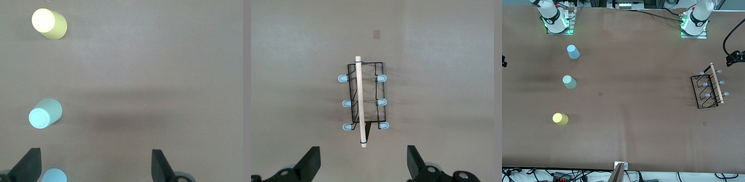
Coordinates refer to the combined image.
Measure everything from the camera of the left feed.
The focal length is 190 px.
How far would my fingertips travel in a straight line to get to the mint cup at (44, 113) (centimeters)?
approx. 35.5 centimeters
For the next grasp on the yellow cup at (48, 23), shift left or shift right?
left
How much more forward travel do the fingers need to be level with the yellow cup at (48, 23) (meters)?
approx. 0.307 meters
